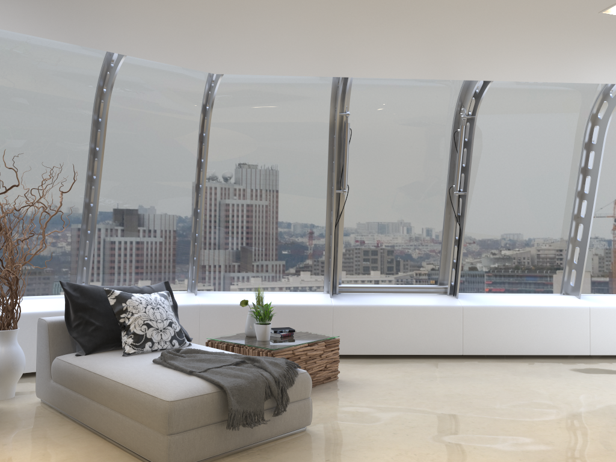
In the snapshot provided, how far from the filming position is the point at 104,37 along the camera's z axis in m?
4.15

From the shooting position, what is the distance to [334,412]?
164 inches

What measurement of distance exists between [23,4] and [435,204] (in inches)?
185

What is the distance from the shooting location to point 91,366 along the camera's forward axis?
3796 millimetres

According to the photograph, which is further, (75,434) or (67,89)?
(67,89)

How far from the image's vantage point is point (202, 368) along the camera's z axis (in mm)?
3510

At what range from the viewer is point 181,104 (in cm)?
593

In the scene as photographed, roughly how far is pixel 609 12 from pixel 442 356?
4147 mm

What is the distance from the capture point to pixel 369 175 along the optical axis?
6404 millimetres

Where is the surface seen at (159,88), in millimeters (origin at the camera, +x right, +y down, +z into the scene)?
(-1588, -1524, 5691)

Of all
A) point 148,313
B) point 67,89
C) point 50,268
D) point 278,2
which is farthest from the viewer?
point 50,268

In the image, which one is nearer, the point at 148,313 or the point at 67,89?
the point at 148,313

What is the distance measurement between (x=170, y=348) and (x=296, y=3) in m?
2.75

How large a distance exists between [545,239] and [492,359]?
1673 mm

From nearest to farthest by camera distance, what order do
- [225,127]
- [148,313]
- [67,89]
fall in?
[148,313], [67,89], [225,127]

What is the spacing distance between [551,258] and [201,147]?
4.57 m

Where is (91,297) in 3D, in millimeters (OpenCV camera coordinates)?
(-1741, 535, 4294)

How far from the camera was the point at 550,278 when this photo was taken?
6.83m

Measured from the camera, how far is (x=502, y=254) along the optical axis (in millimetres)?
6725

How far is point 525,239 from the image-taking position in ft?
22.0

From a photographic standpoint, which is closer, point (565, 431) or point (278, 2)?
point (278, 2)

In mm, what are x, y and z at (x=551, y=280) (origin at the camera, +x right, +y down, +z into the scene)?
(3129, 637, 6843)

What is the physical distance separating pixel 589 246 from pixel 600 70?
273cm
